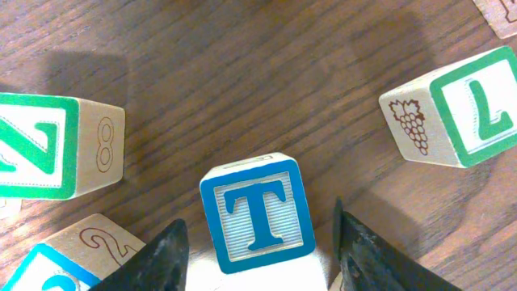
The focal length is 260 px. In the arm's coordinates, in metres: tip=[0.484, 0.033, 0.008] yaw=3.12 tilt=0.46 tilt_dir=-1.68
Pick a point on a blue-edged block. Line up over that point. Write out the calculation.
Blue-edged block: at (254, 198)
Spot straight below the gripper: (255, 240)
Gap right in the picture ≈ 0.000 m
Gap up in the picture ≈ 0.018 m
Picture right, in the arm's axes = (cos(yaw), sin(yaw)) = (cos(3.12), sin(3.12)) = (-1.000, 0.022)
Picture up, in the arm's axes = (-sin(yaw), cos(yaw)) = (-0.022, -1.000)
Move = gap right × picture right + gap up × picture up = 0.000 × (-1.000, 0.022) + 0.018 × (-0.022, -1.000) = (0.000, -0.018) m
Goal = tip + move = (0.484, 0.033) + (0.000, -0.018) = (0.484, 0.015) m
Length of the move = √(0.000² + (-0.018)²) = 0.018 m
Lined up before moving (within 0.02 m)? 0.018 < 0.02, so yes
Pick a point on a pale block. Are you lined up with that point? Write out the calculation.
Pale block: at (61, 132)
Spot straight below the gripper: (255, 240)
Gap right in the picture ≈ -0.056 m
Gap up in the picture ≈ 0.037 m
Picture right, in the arm's axes = (cos(yaw), sin(yaw)) = (cos(3.12), sin(3.12)) = (-1.000, 0.022)
Picture up, in the arm's axes = (-sin(yaw), cos(yaw)) = (-0.022, -1.000)
Move = gap right × picture right + gap up × picture up = -0.056 × (-1.000, 0.022) + 0.037 × (-0.022, -1.000) = (0.055, -0.038) m
Goal = tip + move = (0.484, 0.033) + (0.055, -0.038) = (0.539, -0.005) m
Length of the move = √(0.055² + (-0.038)²) = 0.067 m
Lined up (within 0.02 m)? 0.067 ≥ 0.02, so no
